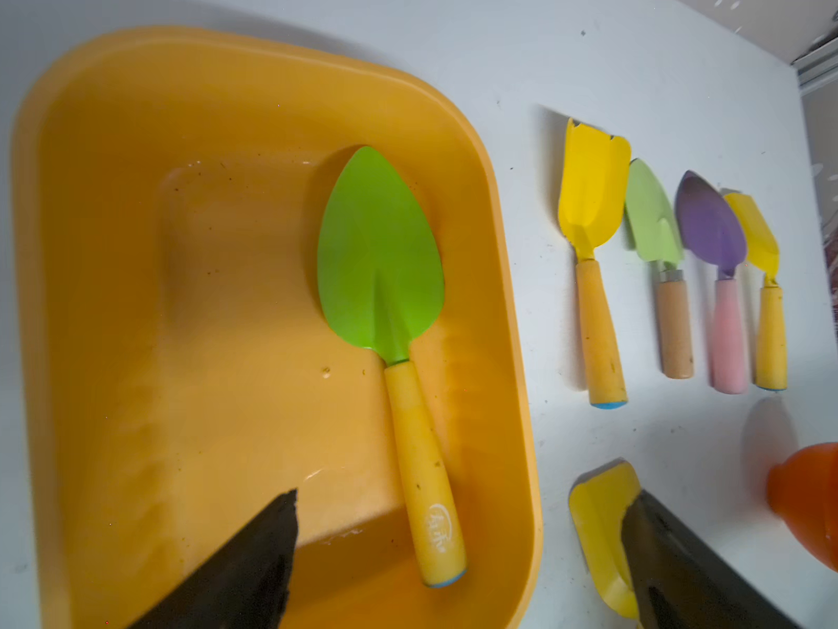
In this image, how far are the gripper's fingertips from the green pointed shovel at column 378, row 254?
approximately 13.3 centimetres
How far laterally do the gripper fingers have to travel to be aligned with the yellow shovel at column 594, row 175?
right: 10.1 centimetres
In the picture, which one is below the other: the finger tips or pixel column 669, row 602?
pixel column 669, row 602
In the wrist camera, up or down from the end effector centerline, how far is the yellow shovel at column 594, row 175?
up: 5.0 centimetres
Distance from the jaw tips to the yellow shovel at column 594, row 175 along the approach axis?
approximately 22.6 centimetres
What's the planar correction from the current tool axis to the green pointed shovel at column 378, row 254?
left: 4.7 centimetres and up: 2.5 centimetres
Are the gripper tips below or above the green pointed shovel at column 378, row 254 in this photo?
below
